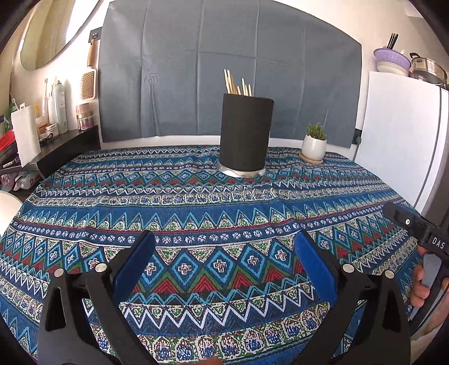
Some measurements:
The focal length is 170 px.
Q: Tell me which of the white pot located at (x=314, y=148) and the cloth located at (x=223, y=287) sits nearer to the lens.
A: cloth
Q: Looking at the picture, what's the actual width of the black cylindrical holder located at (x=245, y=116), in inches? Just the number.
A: 3.9
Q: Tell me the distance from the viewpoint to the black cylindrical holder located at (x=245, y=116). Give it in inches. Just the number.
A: 12.0
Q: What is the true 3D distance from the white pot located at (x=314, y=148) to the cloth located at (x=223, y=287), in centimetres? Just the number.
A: 46.4
